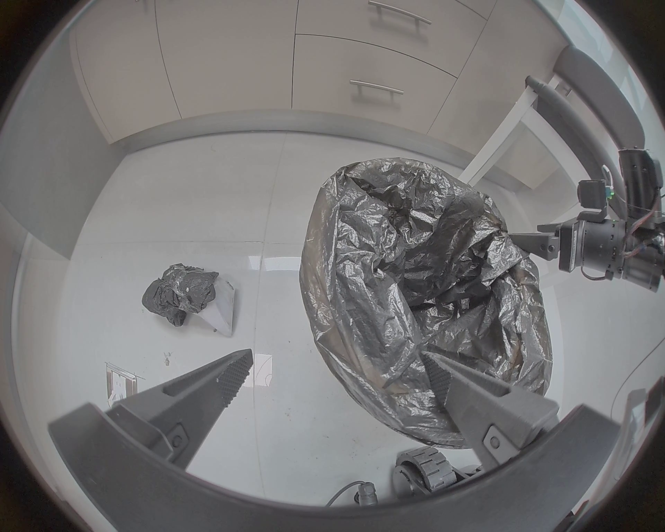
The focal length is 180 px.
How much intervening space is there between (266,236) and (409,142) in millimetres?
636

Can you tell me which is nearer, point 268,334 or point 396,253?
point 396,253

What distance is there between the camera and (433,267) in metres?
0.191

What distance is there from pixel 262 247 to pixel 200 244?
15.1cm

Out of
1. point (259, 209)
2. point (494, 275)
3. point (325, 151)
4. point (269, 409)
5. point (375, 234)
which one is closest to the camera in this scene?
point (375, 234)

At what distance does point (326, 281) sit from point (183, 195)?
548 millimetres

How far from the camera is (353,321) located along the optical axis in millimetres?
95

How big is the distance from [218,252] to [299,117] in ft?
1.656

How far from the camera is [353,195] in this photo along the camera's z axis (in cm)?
11.9

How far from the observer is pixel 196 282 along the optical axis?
24.4cm

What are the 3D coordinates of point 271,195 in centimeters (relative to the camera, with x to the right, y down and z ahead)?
(-15.7, -18.4, 42.7)

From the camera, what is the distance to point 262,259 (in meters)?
0.361

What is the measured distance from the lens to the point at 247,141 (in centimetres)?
50.2

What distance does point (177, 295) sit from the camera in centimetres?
23.7

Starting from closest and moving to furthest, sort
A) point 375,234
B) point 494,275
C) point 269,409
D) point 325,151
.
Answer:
point 375,234 → point 494,275 → point 269,409 → point 325,151

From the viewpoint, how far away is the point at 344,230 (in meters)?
0.108

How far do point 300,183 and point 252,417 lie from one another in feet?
1.775

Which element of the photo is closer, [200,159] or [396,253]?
[396,253]

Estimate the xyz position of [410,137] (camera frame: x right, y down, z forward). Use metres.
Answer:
(0.289, -0.477, 0.538)

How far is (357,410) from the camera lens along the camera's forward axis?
274mm

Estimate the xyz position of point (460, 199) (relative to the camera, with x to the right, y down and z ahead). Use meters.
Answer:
(0.134, -0.070, 0.156)

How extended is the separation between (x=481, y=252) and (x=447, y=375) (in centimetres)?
16.1

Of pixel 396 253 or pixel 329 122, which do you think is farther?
pixel 329 122
